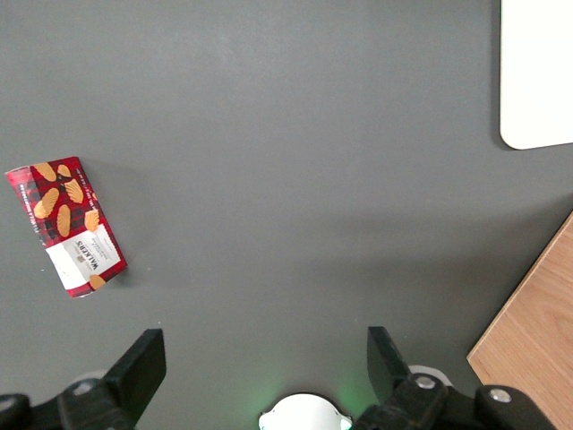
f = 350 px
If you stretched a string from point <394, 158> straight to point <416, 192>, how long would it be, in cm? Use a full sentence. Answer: Point <394, 158> and point <416, 192> are 6.8 centimetres apart.
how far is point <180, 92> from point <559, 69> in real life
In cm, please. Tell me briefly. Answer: Straight-line distance, point <559, 69> to point <180, 92>: 55.9 centimetres.
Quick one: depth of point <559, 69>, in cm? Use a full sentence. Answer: From the lens, point <559, 69> is about 49.4 centimetres away.
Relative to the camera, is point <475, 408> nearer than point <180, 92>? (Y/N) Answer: Y
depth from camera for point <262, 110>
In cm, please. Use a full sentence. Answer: From the lens, point <262, 110> is about 54.4 centimetres away.
